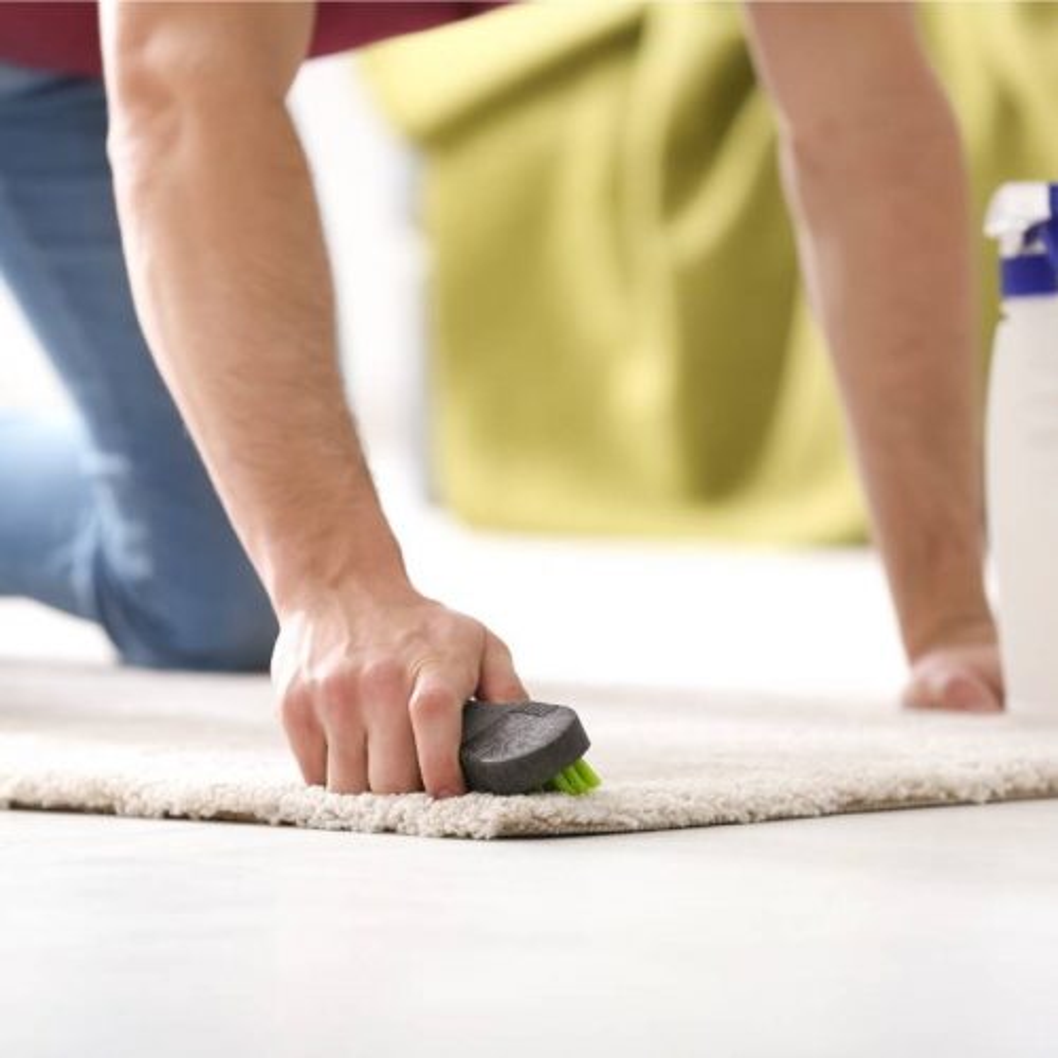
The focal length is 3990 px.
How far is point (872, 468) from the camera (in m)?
2.411
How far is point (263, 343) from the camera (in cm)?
194.9
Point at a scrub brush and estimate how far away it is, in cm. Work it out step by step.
Pixel: (525, 750)
Endpoints: (464, 739), (599, 779)
Span in pixels = sqrt((599 - 464)^2 + (779 - 739)^2) = 141 px
Real span: about 6.5 cm
Distance from the camera = focal length * real span / span in pixels = 3990 * 6.5 / 141 = 183.9 cm
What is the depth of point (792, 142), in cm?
243.4
